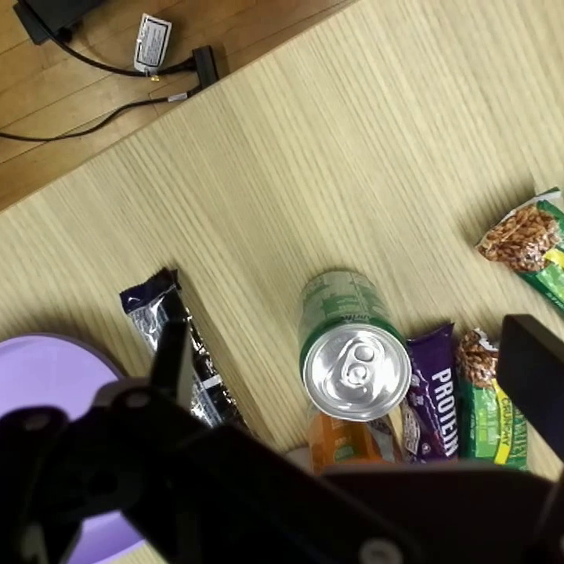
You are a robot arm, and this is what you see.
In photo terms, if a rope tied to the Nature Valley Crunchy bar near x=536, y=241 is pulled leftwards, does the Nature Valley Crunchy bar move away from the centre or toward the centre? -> toward the centre
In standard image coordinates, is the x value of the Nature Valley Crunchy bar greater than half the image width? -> yes
